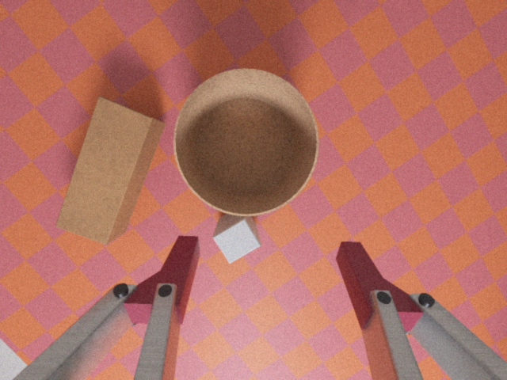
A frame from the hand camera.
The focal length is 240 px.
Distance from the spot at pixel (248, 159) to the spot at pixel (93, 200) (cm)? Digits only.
12.4
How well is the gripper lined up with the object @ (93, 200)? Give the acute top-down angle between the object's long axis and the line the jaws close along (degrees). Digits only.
69
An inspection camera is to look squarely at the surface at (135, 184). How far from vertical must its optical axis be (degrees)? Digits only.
90
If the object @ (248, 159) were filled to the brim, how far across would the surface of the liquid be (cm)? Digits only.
8.6
